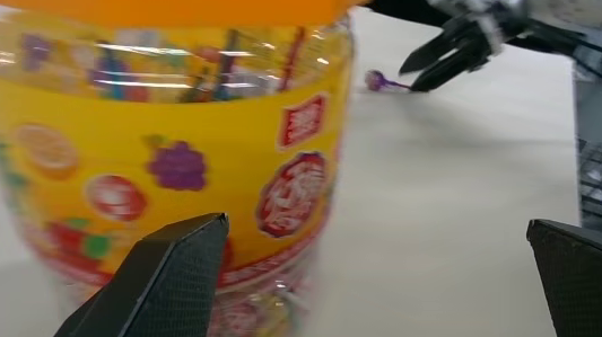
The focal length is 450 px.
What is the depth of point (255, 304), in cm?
19.4
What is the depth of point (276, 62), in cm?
12.8
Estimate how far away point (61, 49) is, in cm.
11.1
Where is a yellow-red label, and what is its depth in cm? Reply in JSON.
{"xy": [99, 173], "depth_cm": 12.7}
